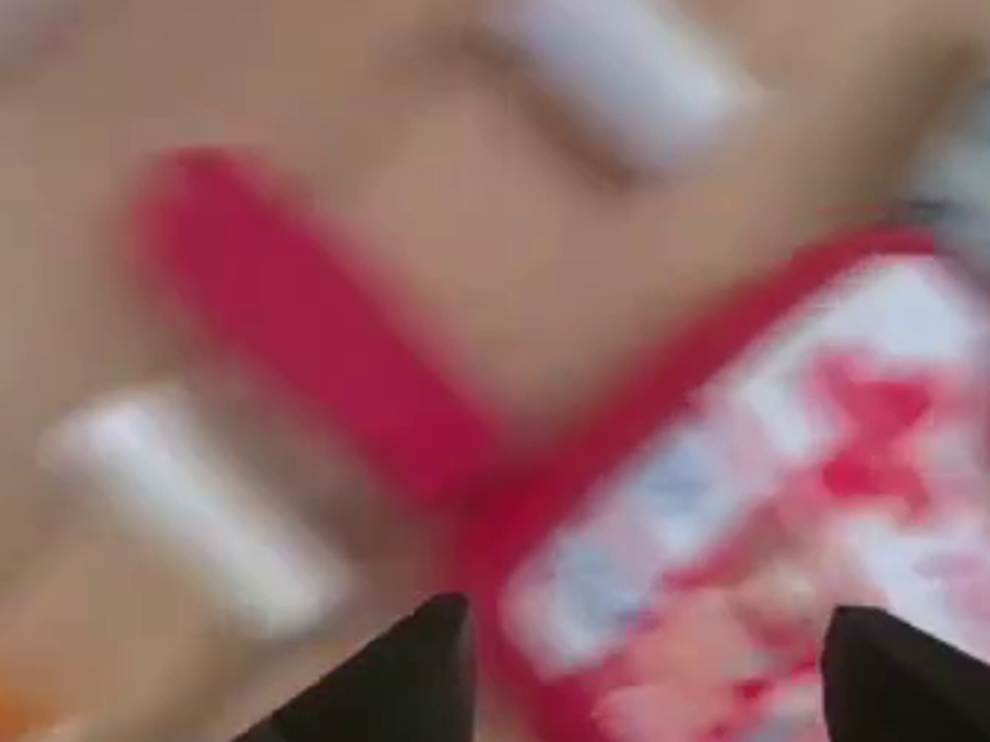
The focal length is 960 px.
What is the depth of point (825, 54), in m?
0.348
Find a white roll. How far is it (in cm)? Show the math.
Position in the image: (131, 444)
Edges: (168, 553), (240, 467)
Size in pixels = √((240 - 168)² + (553 - 467)²) = 112 px
True size ≈ 3.1 cm
Distance from the camera = focal length × true size / size in pixels = 960 × 3.1 / 112 = 26.6 cm
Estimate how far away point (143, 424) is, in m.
0.266
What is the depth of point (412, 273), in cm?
29.4
